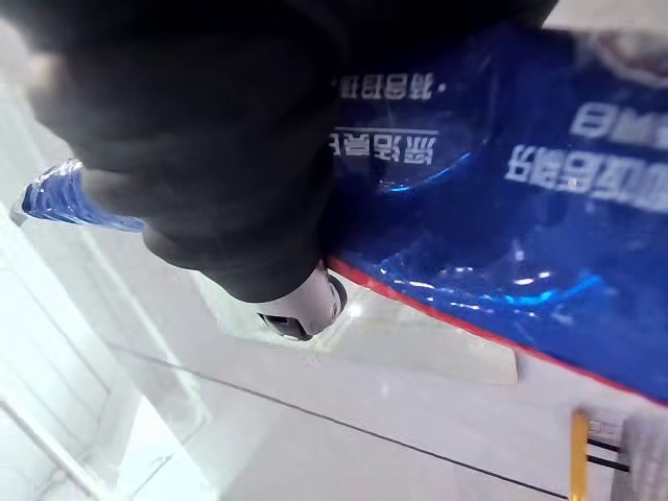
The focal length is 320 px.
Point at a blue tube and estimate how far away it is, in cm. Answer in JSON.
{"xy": [492, 198], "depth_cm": 6.7}
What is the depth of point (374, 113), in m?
0.072
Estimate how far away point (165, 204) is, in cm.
6.4
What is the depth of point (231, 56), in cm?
4.2
